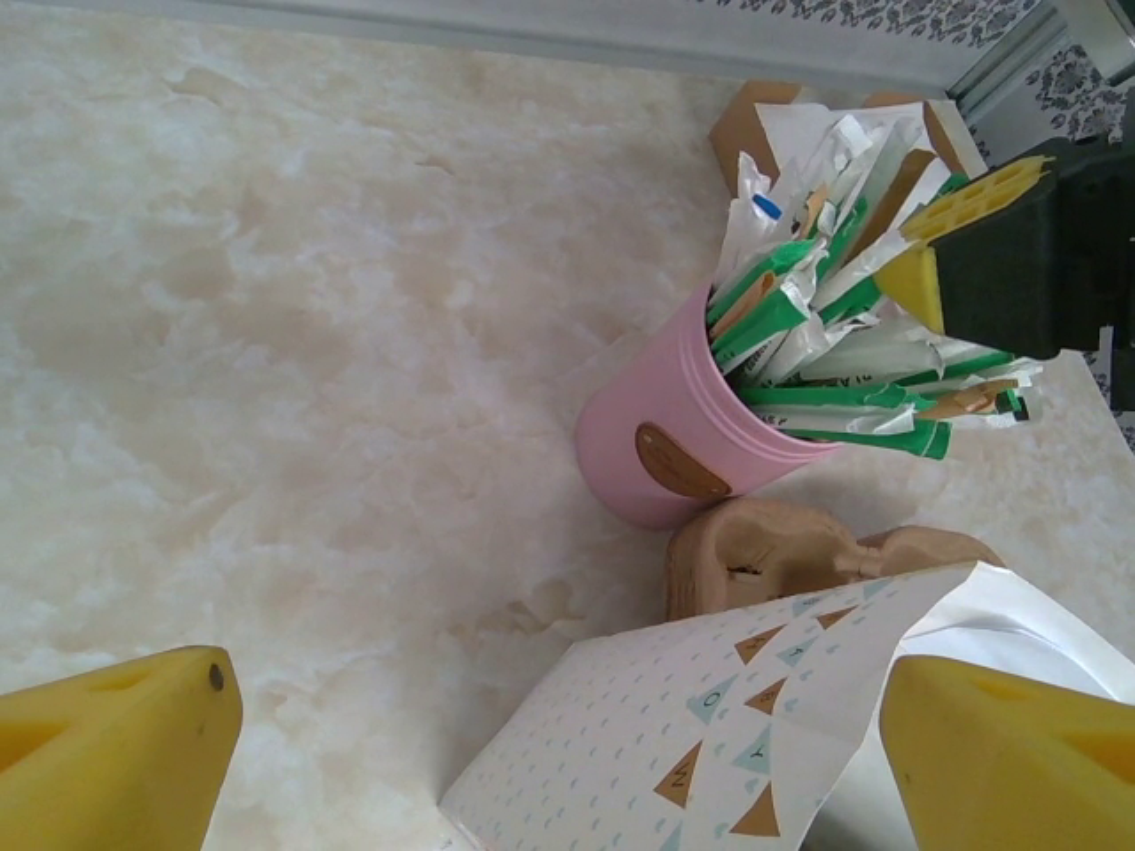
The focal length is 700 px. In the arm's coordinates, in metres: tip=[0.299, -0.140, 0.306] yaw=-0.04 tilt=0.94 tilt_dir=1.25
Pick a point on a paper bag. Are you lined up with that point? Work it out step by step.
Paper bag: at (699, 734)
Where the gripper would land if lowered vertically: (349, 731)
Gap right in the image ≈ 0.064 m
Gap up in the image ≈ -0.004 m
Image right, in the arm's axes = (cos(yaw), sin(yaw)) = (cos(-0.04), sin(-0.04)) = (0.999, -0.040)
Image up, in the arm's axes = (-sin(yaw), cos(yaw)) = (0.040, 0.999)
Move = gap right * image right + gap up * image up = 0.064 * (0.999, -0.040) + (-0.004) * (0.040, 0.999) = (0.064, -0.007) m
Target = tip + move = (0.299, -0.140) + (0.064, -0.007) = (0.363, -0.147) m
Distance to move = sqrt(0.064^2 + (-0.007)^2) = 0.064 m
Lined up (within 0.02 m)? 0.064 >= 0.02, so no
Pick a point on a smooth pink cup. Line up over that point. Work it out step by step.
Smooth pink cup: at (667, 444)
Where the gripper would land if lowered vertically: (349, 731)
Gap right in the image ≈ 0.128 m
Gap up in the image ≈ 0.134 m
Image right, in the arm's axes = (cos(yaw), sin(yaw)) = (cos(-0.04), sin(-0.04)) = (0.999, -0.040)
Image up, in the arm's axes = (-sin(yaw), cos(yaw)) = (0.040, 0.999)
Move = gap right * image right + gap up * image up = 0.128 * (0.999, -0.040) + 0.134 * (0.040, 0.999) = (0.133, 0.129) m
Target = tip + move = (0.299, -0.140) + (0.133, 0.129) = (0.432, -0.011) m
Distance to move = sqrt(0.133^2 + 0.129^2) = 0.185 m
Already lined up (within 0.02 m)? 0.185 >= 0.02, so no
